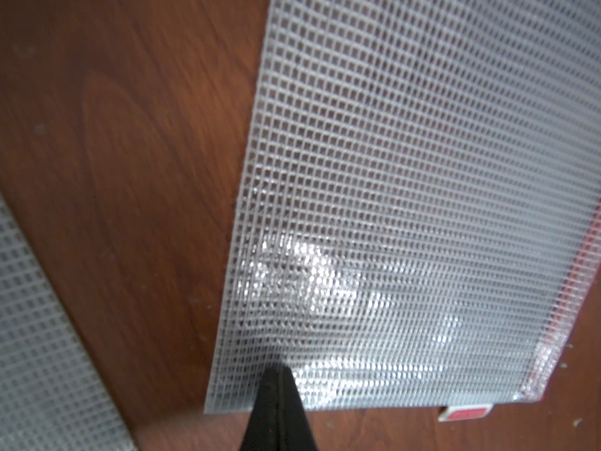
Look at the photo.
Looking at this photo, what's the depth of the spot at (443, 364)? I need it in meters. 0.120 meters
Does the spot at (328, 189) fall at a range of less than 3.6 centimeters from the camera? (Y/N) N
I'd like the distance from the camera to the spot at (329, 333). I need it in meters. 0.096 meters
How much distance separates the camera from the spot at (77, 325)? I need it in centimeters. 7.2 centimeters
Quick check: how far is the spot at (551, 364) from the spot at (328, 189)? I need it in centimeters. 15.9 centimeters
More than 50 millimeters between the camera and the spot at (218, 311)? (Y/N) Y
